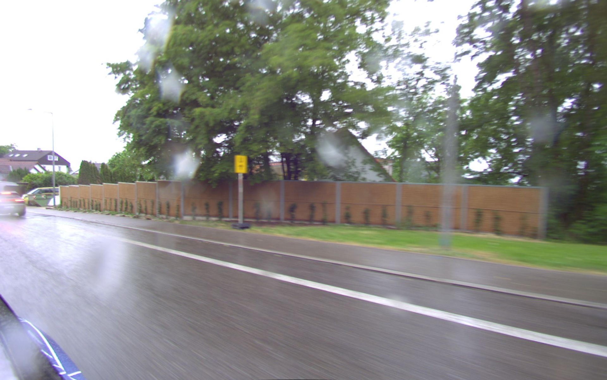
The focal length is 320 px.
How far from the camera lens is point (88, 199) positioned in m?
23.4

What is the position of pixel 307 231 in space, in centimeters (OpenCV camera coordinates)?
(29, 133, 1023)

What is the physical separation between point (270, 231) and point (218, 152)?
6.50 metres

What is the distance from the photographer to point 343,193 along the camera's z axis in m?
13.5

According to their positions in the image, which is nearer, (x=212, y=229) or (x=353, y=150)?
(x=212, y=229)

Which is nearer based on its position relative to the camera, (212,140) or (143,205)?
(212,140)

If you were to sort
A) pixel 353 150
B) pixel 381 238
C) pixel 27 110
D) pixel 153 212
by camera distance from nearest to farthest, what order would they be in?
pixel 381 238 < pixel 153 212 < pixel 353 150 < pixel 27 110

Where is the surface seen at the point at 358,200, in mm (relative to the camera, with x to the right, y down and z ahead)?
(2540, 486, 13372)

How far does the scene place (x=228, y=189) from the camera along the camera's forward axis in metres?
14.7

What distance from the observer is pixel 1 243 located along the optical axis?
9694 mm

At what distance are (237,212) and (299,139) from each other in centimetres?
449

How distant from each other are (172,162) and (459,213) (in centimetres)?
1299

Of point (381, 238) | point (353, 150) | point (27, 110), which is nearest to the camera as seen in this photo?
point (381, 238)

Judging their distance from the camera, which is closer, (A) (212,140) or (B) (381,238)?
(B) (381,238)

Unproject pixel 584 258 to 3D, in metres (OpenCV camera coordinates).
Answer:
(5.11, 1.21, 5.64)

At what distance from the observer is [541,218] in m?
11.2

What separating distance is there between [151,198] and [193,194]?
149 inches

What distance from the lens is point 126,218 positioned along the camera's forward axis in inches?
653

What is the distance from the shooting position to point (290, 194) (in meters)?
14.0

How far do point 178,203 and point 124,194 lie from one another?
20.5 feet

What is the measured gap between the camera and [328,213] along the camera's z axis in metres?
13.7

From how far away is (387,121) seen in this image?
1139 centimetres

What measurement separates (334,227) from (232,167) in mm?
4860
